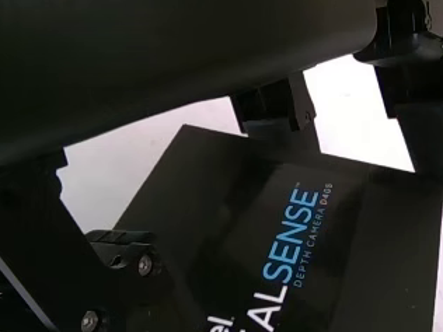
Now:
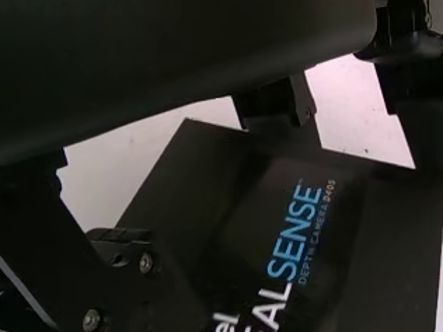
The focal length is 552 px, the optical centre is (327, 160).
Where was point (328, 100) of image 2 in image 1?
hidden
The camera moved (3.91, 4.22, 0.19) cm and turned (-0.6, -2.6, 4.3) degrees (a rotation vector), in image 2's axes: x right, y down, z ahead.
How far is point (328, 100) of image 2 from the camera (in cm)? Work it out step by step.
In image 1: hidden, so can't triangulate
Estimated depth ≈ 27.5 cm
